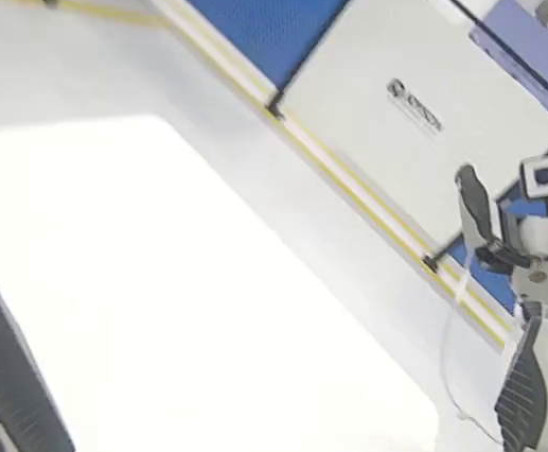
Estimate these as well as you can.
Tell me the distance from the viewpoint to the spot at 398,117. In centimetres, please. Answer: Depth: 265.4 centimetres.
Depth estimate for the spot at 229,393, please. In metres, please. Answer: Maybe 0.458 metres.
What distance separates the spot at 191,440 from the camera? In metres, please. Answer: I'd estimate 0.395 metres.
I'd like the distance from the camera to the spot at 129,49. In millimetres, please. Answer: Somewhere near 2724 millimetres.
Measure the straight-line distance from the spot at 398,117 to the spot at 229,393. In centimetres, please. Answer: Just about 240.1 centimetres.
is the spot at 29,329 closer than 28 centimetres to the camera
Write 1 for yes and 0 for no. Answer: 0
